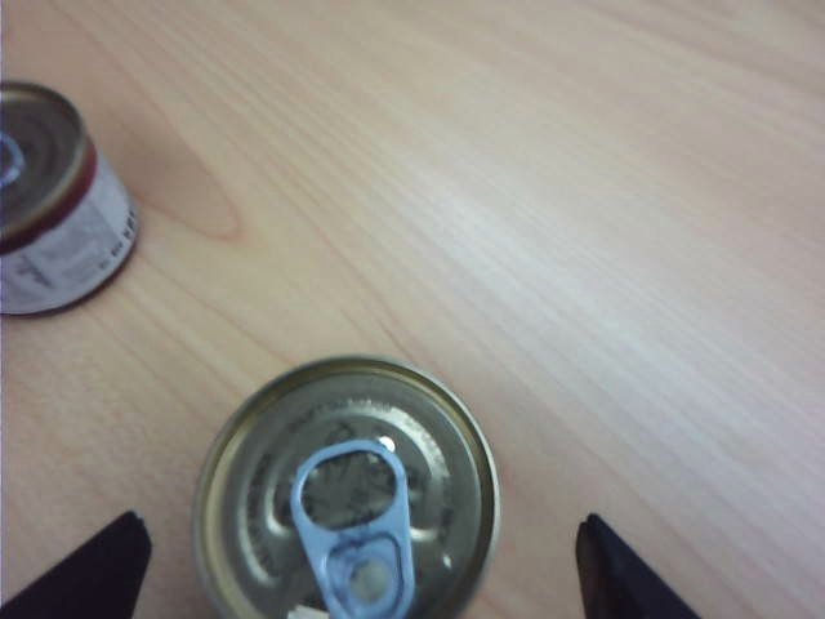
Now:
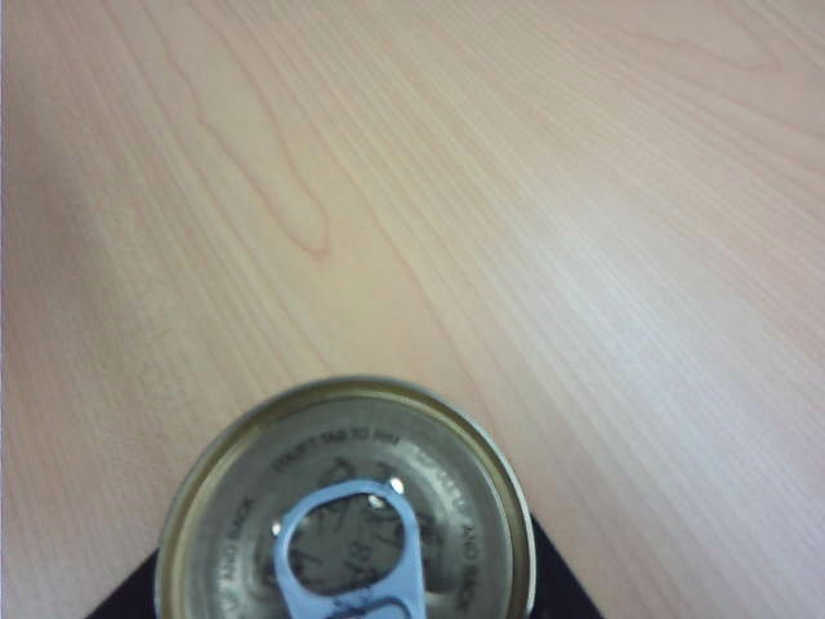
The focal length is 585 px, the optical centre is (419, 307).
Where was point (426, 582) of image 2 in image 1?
moved
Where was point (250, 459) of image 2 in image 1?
moved
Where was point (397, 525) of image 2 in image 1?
moved
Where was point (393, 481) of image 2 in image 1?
moved
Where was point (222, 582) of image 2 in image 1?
moved
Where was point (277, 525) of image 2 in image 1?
moved
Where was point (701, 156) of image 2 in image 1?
out of view
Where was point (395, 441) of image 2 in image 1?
moved
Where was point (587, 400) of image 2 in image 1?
[261, 103]
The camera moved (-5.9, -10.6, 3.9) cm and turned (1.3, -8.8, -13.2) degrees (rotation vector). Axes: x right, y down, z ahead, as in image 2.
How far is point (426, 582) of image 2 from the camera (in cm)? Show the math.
In image 1: it moved, so can't triangulate
Depth by eye ≈ 8.7 cm
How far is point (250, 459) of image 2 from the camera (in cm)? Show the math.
In image 1: it moved, so can't triangulate
Depth by eye ≈ 9.6 cm
